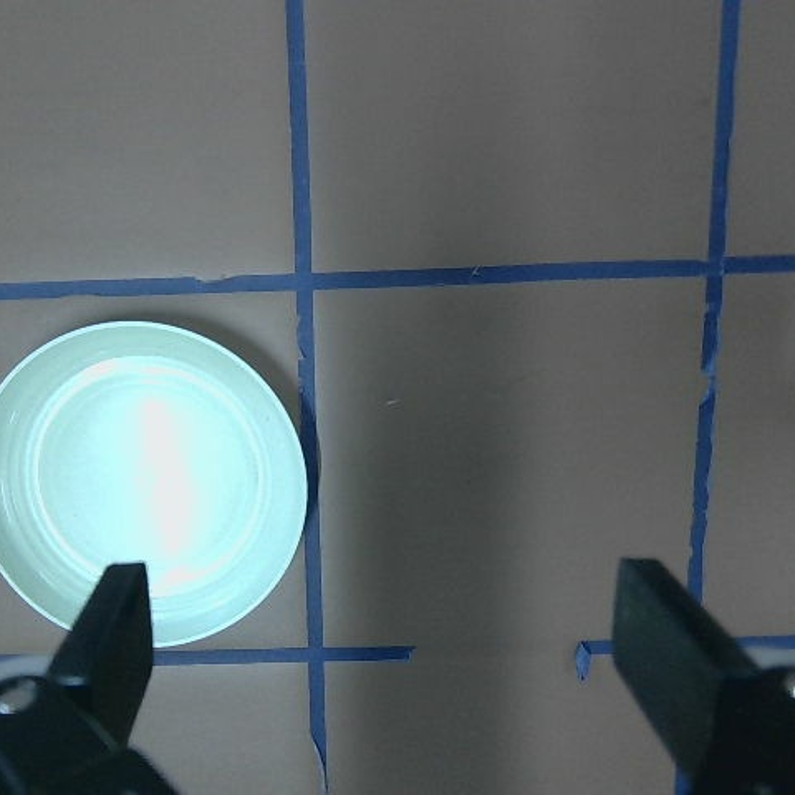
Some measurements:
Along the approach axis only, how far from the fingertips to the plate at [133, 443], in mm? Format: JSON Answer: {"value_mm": 298}
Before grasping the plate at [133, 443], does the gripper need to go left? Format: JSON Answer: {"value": true}
